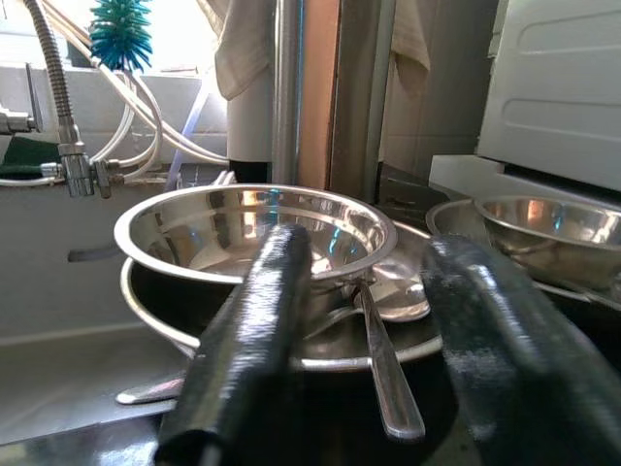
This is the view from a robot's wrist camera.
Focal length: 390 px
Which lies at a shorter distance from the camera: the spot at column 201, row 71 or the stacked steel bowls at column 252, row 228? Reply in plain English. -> The stacked steel bowls at column 252, row 228 is the nearer one.
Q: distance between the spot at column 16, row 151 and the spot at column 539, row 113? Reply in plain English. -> Roughly 64.0 centimeters.
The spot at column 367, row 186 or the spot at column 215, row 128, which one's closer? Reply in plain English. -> The spot at column 367, row 186 is nearer the lens.
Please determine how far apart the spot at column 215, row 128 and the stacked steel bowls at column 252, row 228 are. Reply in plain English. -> Roughly 36.0 centimeters.
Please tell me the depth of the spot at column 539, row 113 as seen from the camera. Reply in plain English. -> Roughly 46.7 centimeters from the viewpoint.
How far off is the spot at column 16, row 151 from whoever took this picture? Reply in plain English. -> Roughly 47.2 centimeters.
